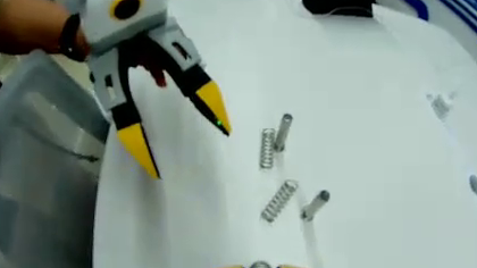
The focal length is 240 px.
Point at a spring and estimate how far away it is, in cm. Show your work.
Location: (289, 186)
Opposite edges: (265, 220), (293, 181)
Size in pixels = sqrt((293 - 265)^2 + (220 - 181)^2) = 48 px
Actual size: about 5.4 cm
Distance = focal length * actual size / size in pixels = 240 * 5.4 / 48 = 27.0 cm
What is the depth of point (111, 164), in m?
0.262
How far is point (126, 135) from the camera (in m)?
0.165
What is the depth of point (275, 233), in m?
0.244
